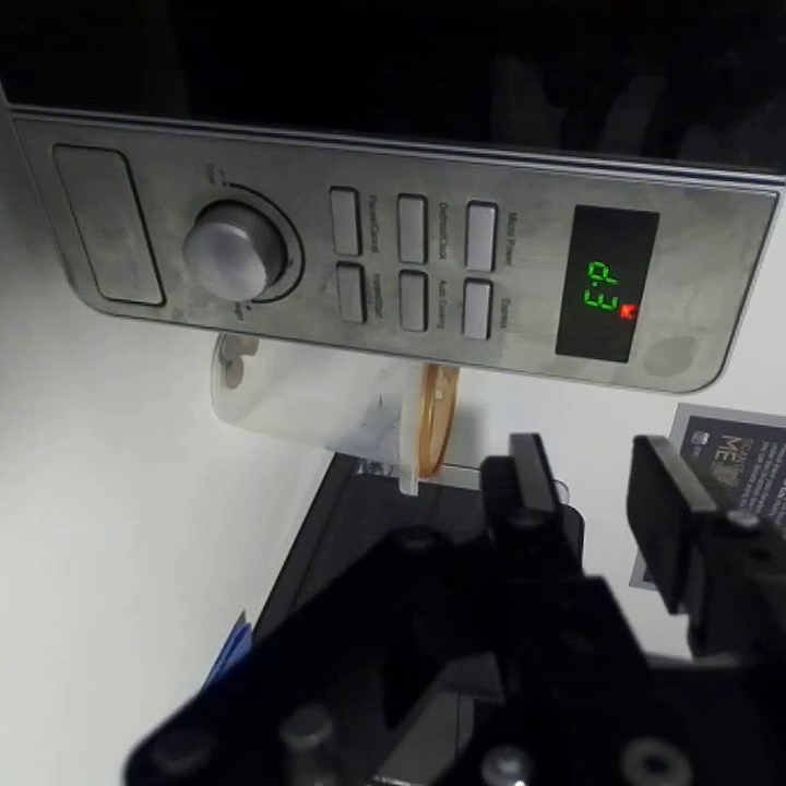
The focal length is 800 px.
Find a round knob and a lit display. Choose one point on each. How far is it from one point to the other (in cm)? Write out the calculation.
Round knob: at (233, 253), depth ≈ 25.1 cm
Lit display: at (607, 247), depth ≈ 23.5 cm
Offset across the image ≈ 11.4 cm
Depth offset = 25.1 - 23.5 = 1.6 cm
Straight-line distance = √(offset across the image² + depth offset²) = √(11.4² + 1.6²) = 11.5 cm
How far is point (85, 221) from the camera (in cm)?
26.7
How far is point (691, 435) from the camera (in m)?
0.889
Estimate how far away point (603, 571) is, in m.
1.065
